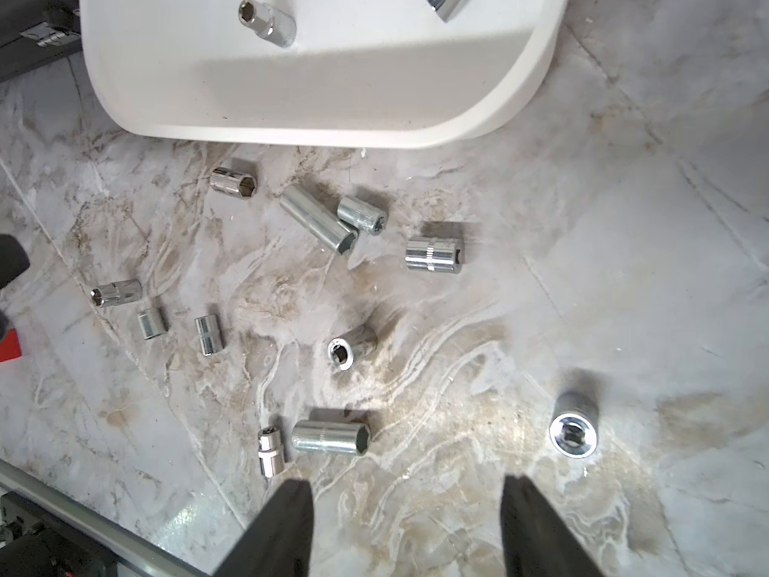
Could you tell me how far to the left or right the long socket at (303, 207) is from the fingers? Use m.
0.06 meters to the left, approximately.
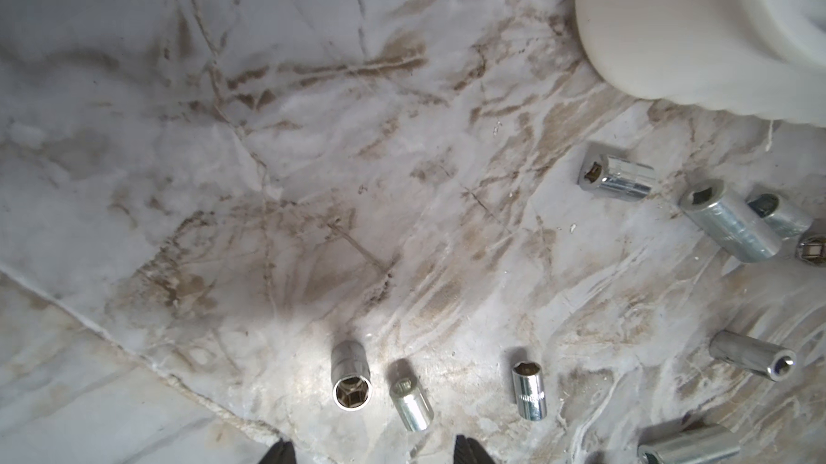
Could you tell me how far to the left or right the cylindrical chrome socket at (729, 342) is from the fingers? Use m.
0.19 meters to the right, approximately.
